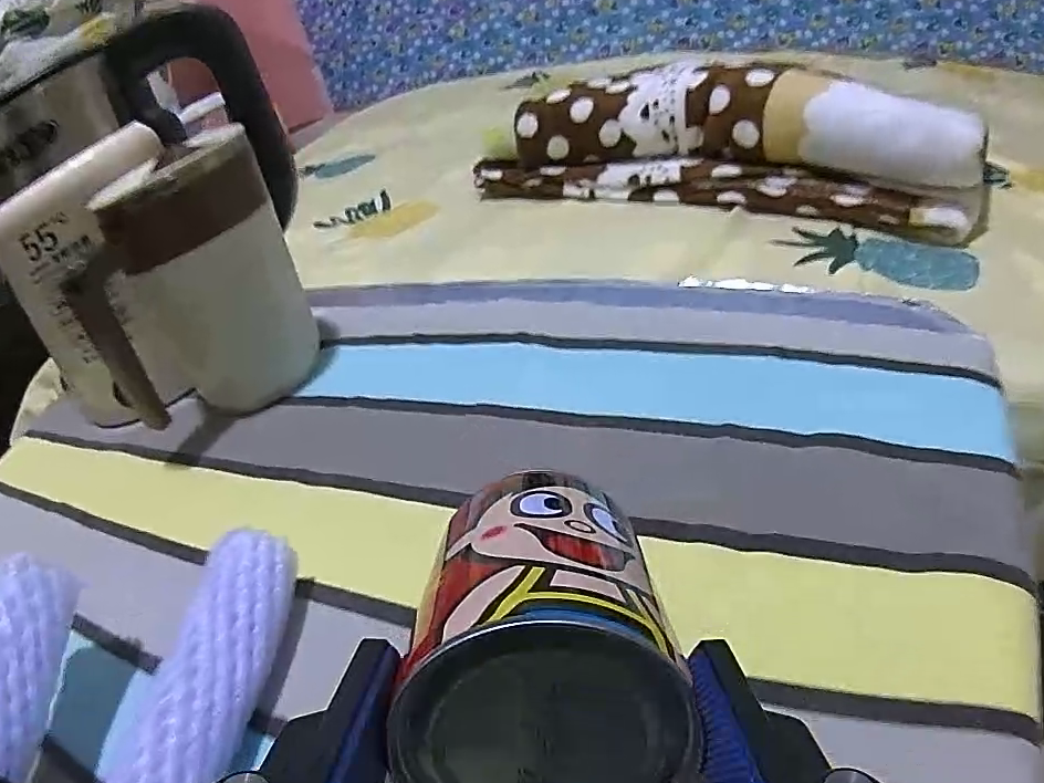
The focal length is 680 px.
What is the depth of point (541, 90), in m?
0.999
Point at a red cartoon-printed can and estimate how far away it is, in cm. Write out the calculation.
Location: (543, 731)
Edges: (395, 697), (676, 641)
Size in the image = √((676 − 395)² + (697 − 641)²) = 287 px
Actual size ≈ 4.5 cm
Depth = focal length × actual size / size in the image = 680 × 4.5 / 287 = 10.7 cm
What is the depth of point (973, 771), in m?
0.135
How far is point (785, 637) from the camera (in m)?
0.178
